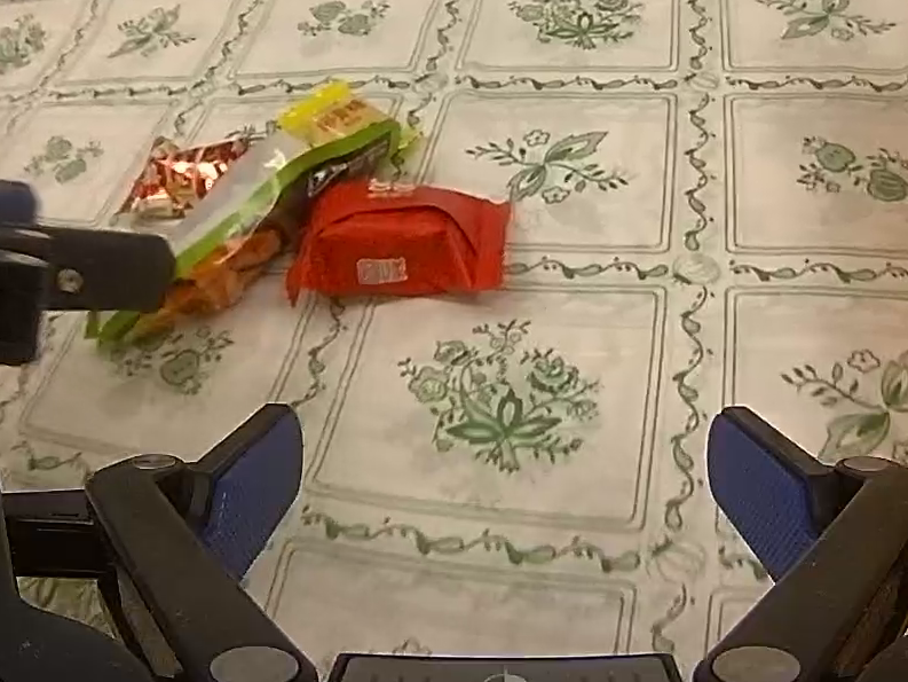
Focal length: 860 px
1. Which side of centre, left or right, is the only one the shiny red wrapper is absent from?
right
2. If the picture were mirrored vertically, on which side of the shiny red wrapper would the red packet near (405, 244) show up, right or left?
right
